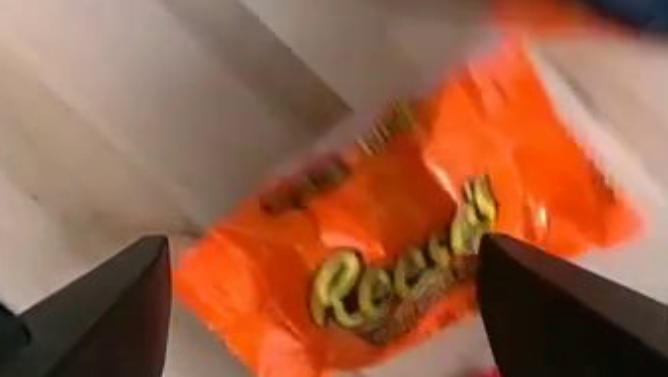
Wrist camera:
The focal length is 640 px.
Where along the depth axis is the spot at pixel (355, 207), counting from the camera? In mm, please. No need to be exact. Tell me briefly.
Around 131 millimetres.
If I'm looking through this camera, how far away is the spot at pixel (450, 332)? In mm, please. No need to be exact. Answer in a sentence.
That's 158 millimetres.
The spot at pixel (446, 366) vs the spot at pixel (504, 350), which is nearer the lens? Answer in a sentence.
Pretty sure it's the spot at pixel (504, 350).
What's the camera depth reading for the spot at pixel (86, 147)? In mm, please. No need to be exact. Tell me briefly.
About 145 millimetres from the camera.
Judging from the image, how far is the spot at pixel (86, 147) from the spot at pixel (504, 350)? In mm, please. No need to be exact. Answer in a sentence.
I'd say 100 millimetres.
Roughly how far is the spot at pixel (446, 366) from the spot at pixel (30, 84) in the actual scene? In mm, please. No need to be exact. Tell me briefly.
~119 millimetres
